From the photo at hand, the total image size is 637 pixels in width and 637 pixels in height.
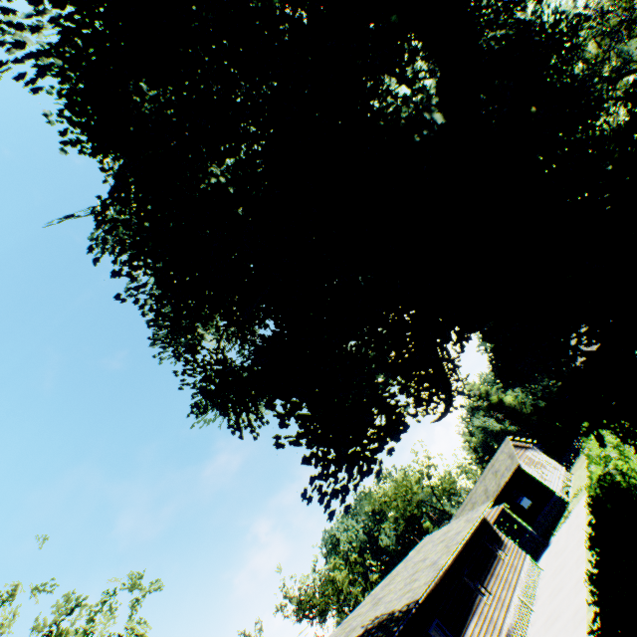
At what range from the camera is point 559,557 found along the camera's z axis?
2014 centimetres

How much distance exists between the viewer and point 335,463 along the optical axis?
13.8m

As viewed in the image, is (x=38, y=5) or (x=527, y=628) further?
(x=527, y=628)

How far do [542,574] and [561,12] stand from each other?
31.5 metres

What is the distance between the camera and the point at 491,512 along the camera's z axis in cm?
2577

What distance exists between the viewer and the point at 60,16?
8914 mm

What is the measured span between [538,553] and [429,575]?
56.4 ft

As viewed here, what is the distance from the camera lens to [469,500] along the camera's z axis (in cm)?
3612

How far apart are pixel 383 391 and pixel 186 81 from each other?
47.6 feet

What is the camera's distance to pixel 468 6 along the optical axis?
1206 centimetres

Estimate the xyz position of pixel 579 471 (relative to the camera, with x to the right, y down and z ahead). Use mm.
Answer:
(27198, 15905, 33156)

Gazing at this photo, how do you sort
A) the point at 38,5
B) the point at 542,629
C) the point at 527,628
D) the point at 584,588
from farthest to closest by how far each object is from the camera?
the point at 527,628
the point at 542,629
the point at 584,588
the point at 38,5

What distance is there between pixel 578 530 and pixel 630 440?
6.70 m

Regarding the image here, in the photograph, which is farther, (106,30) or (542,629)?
(542,629)

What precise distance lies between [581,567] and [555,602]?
7.29 ft

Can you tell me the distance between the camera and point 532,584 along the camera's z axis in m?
21.9

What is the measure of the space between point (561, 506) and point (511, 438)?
24.1 feet

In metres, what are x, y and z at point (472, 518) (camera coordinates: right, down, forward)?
(11.07, 14.36, 22.92)

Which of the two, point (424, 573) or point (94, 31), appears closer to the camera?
point (94, 31)

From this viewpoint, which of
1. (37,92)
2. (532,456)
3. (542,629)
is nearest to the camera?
(37,92)

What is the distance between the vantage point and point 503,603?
17.6 m

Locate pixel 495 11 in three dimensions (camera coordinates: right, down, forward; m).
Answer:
(6.45, -11.21, 11.63)

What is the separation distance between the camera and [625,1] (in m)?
20.9
